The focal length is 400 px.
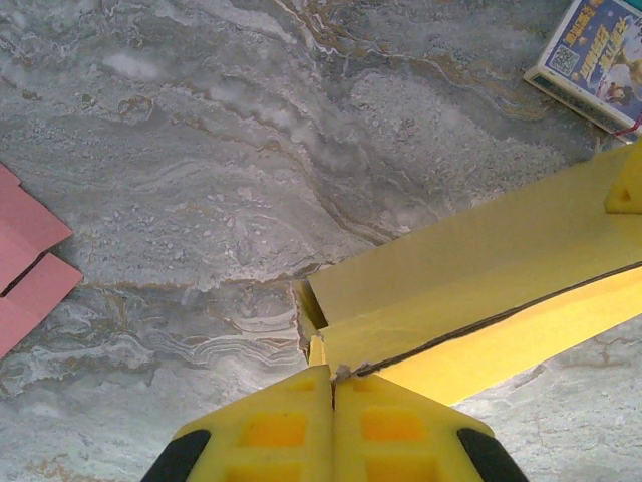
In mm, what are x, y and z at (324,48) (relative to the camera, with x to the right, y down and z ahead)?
(-1, -119, 243)

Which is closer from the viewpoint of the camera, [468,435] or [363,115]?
[468,435]

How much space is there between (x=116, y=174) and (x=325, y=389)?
0.22 meters

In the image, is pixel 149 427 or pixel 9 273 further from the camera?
pixel 149 427

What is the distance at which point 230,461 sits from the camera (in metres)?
0.06

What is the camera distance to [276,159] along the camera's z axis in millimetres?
246

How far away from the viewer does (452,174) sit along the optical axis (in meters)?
0.25

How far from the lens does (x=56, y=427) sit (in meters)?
0.25

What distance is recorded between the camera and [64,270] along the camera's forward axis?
0.24 meters

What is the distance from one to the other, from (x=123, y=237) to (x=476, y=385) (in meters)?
0.22

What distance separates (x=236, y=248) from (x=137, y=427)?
13.4 cm

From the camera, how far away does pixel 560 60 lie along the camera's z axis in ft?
0.75

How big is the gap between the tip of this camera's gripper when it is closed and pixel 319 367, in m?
0.009

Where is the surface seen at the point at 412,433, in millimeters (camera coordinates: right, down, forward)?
(15, 33, 68)

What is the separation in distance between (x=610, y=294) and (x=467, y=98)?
181 mm

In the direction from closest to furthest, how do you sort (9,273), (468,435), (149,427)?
(468,435) → (9,273) → (149,427)

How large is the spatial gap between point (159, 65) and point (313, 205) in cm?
12.7

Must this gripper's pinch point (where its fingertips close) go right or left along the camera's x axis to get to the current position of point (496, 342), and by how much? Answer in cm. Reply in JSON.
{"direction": "right", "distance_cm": 4.1}

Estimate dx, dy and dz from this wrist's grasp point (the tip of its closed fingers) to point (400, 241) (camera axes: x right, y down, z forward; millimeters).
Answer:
(44, -35, 143)

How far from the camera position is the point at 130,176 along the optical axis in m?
0.24

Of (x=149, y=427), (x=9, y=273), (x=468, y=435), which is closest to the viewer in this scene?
(x=468, y=435)

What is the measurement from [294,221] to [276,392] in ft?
0.58

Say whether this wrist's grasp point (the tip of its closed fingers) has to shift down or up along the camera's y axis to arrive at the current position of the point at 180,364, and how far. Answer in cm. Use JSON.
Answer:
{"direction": "down", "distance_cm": 4.4}

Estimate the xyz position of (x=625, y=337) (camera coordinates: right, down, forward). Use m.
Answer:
(0.201, 0.064, 0.261)

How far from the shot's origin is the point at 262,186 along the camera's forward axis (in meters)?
0.25

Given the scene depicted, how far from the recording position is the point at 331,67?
0.24m
